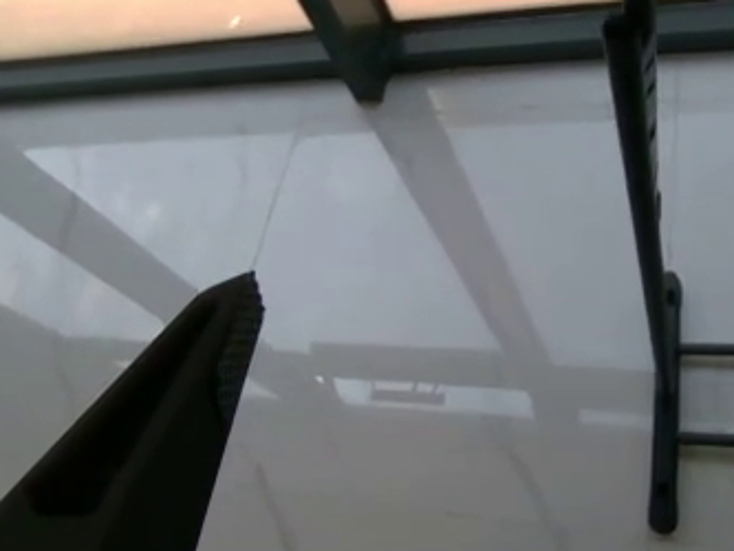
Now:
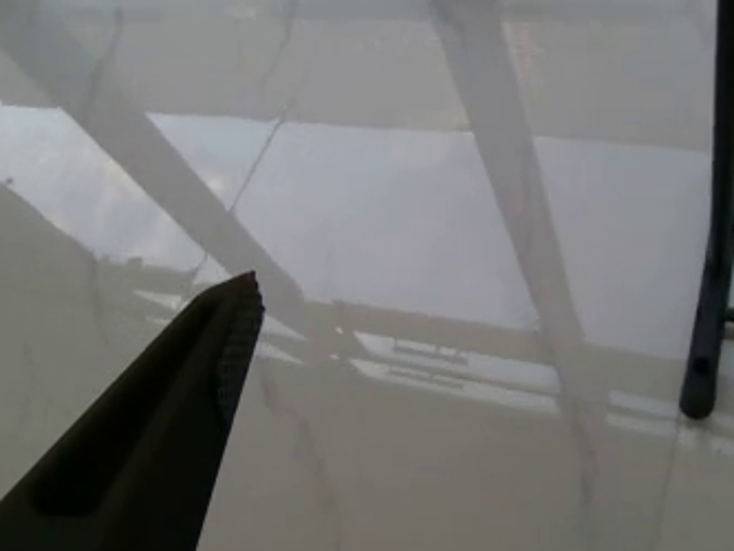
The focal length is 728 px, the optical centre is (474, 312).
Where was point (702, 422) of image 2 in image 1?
[668, 536]
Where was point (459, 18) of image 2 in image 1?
[406, 151]
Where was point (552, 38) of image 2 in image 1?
[494, 167]
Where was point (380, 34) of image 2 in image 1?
[333, 171]
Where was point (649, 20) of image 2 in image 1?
[580, 144]
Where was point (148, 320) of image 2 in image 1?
hidden
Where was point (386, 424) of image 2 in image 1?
out of view
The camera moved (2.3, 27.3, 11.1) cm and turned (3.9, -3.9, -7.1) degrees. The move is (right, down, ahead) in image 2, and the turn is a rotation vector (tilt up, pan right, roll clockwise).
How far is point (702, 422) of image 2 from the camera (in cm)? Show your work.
Same point in image 1: (668, 536)
Lens distortion: small
Without the rotation = (668, 536) rotated by (-3.9, 3.9, 7.1) degrees = (694, 623)
Disparity in y = 623 − 422 = 201 px
Pixels from centre = 623 − 312 = 311 px
Depth = (focal length × move down − pixels from centre × move ahead) / disparity = (728 × 27.3 − 311 × 11.1) / 201 = (19874.4 − 3452.1) / 201 = 16422.3 / 201 = 81.7 cm
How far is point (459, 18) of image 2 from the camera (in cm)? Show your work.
Same point in image 1: (406, 151)
Lens distortion: small
Without the rotation = (406, 151) rotated by (-3.9, 3.9, 7.1) degrees = (473, 199)
Disparity in y = 199 − 18 = 181 px
Pixels from centre = 199 − 312 = -113 px
Depth = (focal length × move down − pixels from centre × move ahead) / disparity = (728 × 27.3 − (-113) × 11.1) / 181 = (19874.4 − (-1254.3)) / 181 = 21128.7 / 181 = 116.7 cm
